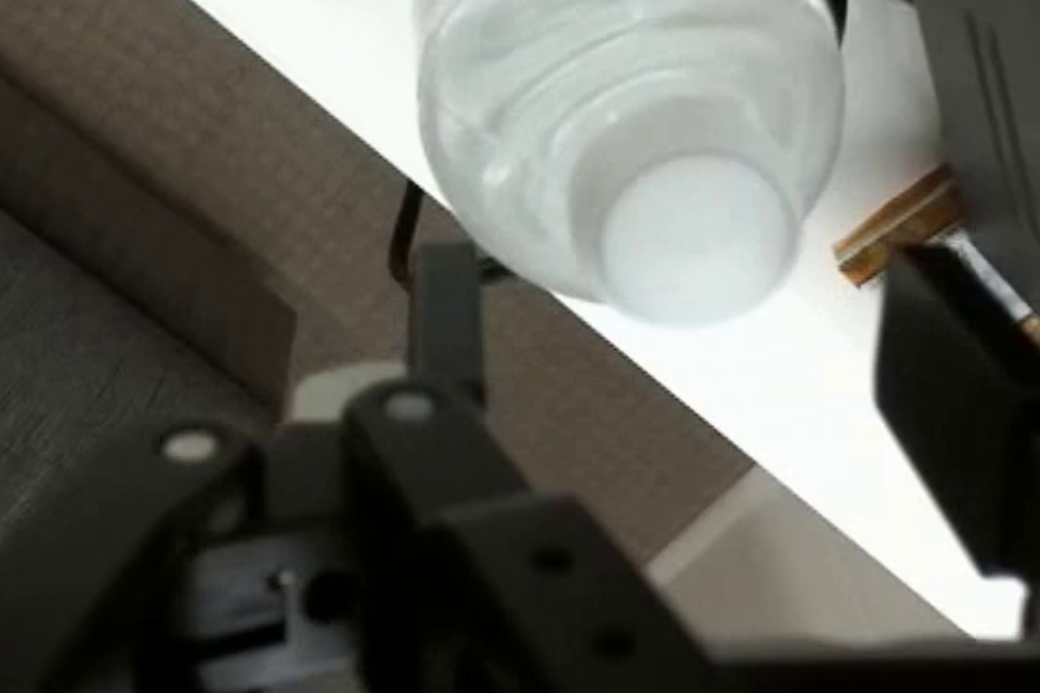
The physical width of the white cap comes out to three centimetres.
The camera sees the white cap at a depth of nineteen centimetres.
